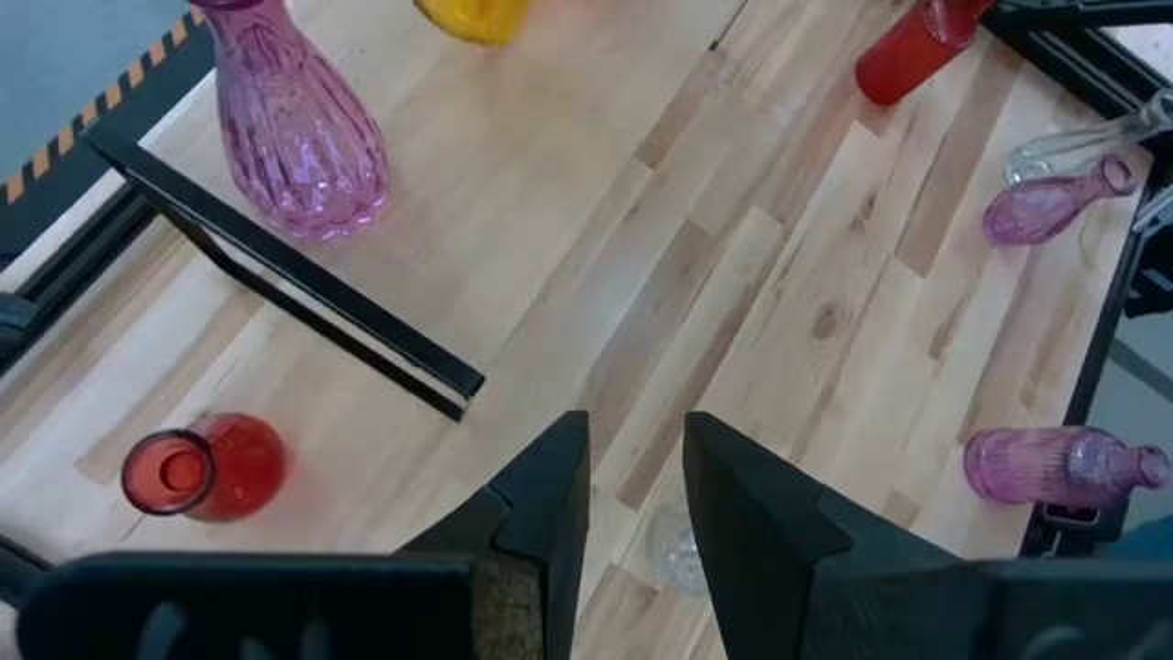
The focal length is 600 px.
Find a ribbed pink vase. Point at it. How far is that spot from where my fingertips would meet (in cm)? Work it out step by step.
Where the fingertips would meet: pixel (645, 439), depth: about 11.0 cm
Ribbed pink vase: pixel (303, 138), depth: about 23.5 cm
Ahead = object depth - fingertip depth = 23.5 - 11.0 = 12.5 cm
Right of the fingertips: about -12.4 cm
Down from the fingertips: about -9.8 cm
Total distance = sqrt(ahead^2 + right^2 + down^2) = sqrt(12.5^2 + (-12.4)^2 + (-9.8)^2) = 20.2 cm
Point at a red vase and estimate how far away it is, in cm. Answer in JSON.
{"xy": [930, 35], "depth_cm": 50.3}
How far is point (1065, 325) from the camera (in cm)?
57.8
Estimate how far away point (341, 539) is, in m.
0.400
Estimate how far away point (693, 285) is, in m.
0.497
